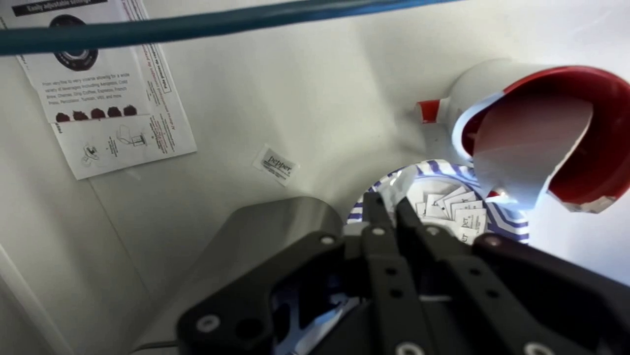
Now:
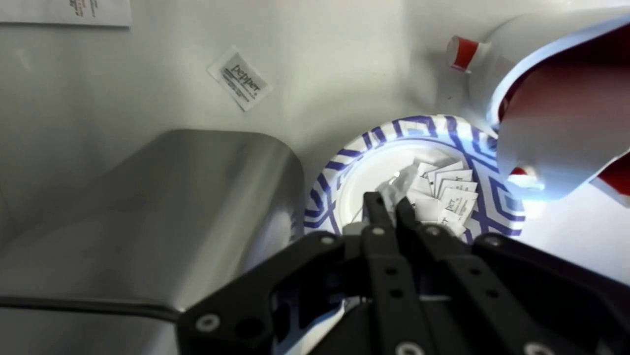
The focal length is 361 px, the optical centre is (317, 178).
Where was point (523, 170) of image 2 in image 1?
[496, 192]
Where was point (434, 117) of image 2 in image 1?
[421, 162]
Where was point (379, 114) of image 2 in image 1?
[384, 165]
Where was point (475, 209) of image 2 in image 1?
[488, 221]
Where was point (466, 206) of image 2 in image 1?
[480, 221]
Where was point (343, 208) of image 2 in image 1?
hidden
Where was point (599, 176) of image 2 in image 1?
[549, 188]
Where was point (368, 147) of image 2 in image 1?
hidden
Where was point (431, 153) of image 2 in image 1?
[435, 185]
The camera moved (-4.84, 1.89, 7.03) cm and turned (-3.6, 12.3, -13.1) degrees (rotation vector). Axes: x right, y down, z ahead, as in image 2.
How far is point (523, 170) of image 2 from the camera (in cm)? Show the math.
In image 1: (496, 192)
Lens distortion: small
With the camera's turn undone = (496, 192) rotated by (3.6, -12.3, 13.1) degrees = (403, 198)
Parallax in x = 403 - 523 = -120 px
Pixels from centre = 403 - 317 = 86 px
Depth = (focal length · move right - pixels from centre · move ahead) / parallax = (361 · (-4.84) - 86 · 7.03) / (-120) = (-1747.24 - 604.58) / (-120) = -2351.82 / (-120) = 19.6 cm
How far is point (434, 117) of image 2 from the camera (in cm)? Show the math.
In image 1: (421, 162)
Lens distortion: small
With the camera's turn undone = (421, 162) rotated by (3.6, -12.3, 13.1) degrees = (345, 155)
Parallax in x = 345 - 434 = -89 px
Pixels from centre = 345 - 317 = 28 px
Depth = (focal length · move right - pixels from centre · move ahead) / parallax = (361 · (-4.84) - 28 · 7.03) / (-89) = (-1747.24 - 196.84) / (-89) = -1944.08 / (-89) = 21.8 cm
